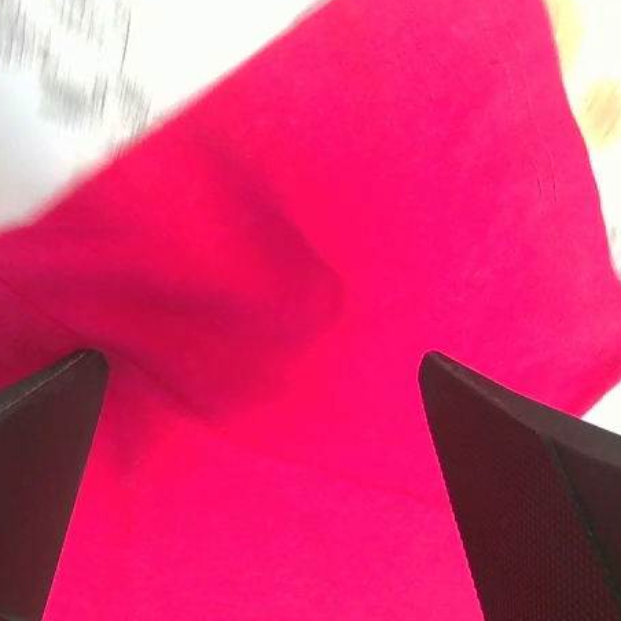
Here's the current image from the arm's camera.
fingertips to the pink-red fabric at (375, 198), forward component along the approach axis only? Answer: approximately 4.5 cm
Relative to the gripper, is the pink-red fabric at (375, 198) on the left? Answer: no
